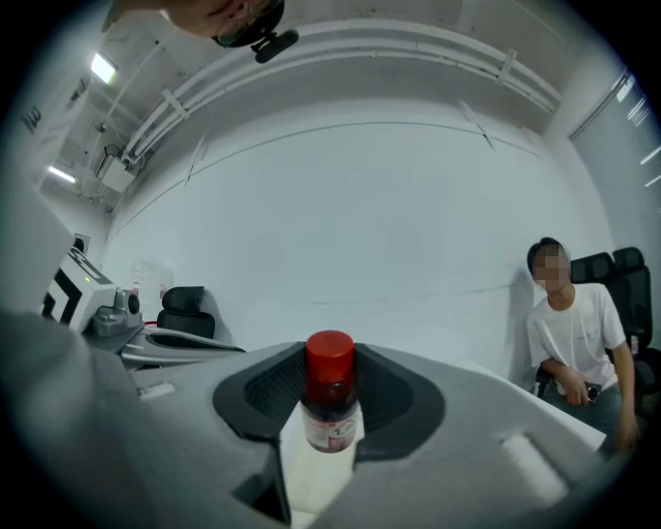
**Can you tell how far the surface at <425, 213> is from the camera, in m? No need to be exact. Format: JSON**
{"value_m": 0.65}

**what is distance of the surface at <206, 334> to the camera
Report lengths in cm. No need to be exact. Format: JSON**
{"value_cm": 62}

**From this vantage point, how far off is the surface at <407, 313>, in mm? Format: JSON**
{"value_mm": 599}

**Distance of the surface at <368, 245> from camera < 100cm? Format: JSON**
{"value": true}

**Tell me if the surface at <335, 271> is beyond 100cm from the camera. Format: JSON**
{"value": false}

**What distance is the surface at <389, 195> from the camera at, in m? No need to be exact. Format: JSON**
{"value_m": 0.69}

